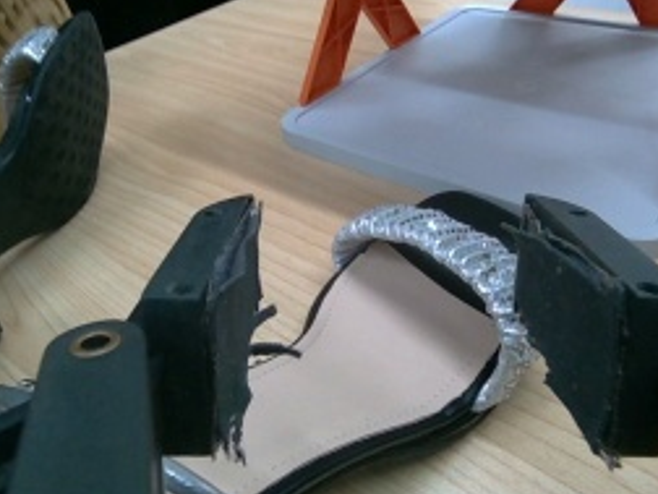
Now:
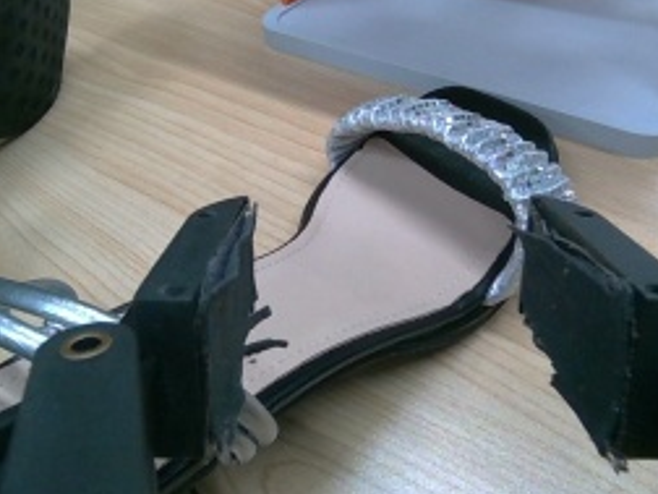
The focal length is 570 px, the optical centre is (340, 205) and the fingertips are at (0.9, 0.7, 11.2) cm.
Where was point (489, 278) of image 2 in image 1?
[477, 385]
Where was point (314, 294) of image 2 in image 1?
[312, 399]
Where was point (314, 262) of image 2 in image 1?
[314, 367]
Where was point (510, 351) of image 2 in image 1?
[498, 457]
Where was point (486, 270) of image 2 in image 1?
[475, 377]
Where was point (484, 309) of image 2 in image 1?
[473, 415]
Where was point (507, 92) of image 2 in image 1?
[506, 194]
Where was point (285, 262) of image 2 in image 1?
[287, 366]
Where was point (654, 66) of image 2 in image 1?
[647, 169]
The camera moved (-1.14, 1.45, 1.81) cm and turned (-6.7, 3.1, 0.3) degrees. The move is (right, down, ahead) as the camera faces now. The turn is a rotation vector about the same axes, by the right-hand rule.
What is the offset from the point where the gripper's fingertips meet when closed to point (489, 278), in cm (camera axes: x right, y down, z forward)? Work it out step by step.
Same point in image 1: (477, 385)
Lens distortion: small
With the camera's turn undone = (477, 385) rotated by (6.7, -3.1, -0.3) degrees = (442, 312)
Shift in x = 442 - 489 = -47 px
Pixels from centre = 442 - 340 = 102 px
Depth = (focal length × move right - pixels from centre × move ahead) / shift = (570 × (-1.14) - 102 × 1.81) / (-47) = (-649.8 - 184.62) / (-47) = -834.42 / (-47) = 17.8 cm
Right of the camera = (x - centre x) × depth / focal length = (489 - 340) × 17.8 / 570 = 4.7 cm
Down from the camera = (y - centre y) × depth / focal length = (278 - 205) × 17.8 / 570 = 2.3 cm
Offset = (right, down, depth) - fingertips = (4.7, 2.3, 17.8) - (0.9, 0.7, 11.2) = (3.8, 1.6, 6.6) cm
Between the fingers? no
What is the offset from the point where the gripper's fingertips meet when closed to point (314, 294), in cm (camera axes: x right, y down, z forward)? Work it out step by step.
Same point in image 1: (312, 399)
Lens distortion: small
With the camera's turn undone = (312, 399) rotated by (6.7, -3.1, -0.3) degrees = (283, 328)
Shift in y = 328 - 294 = 34 px
Pixels from centre = 328 - 205 = 123 px
Depth = (focal length × move down - pixels from centre × move ahead) / shift = (570 × 1.45 - 123 × 1.81) / 34 = (826.5 - 222.63) / 34 = 603.87 / 34 = 17.8 cm
Right of the camera = (x - centre x) × depth / focal length = (314 - 340) × 17.8 / 570 = -0.8 cm
Down from the camera = (y - centre y) × depth / focal length = (294 - 205) × 17.8 / 570 = 2.8 cm
Offset = (right, down, depth) - fingertips = (-0.8, 2.8, 17.8) - (0.9, 0.7, 11.2) = (-1.7, 2.1, 6.6) cm
Between the fingers? no
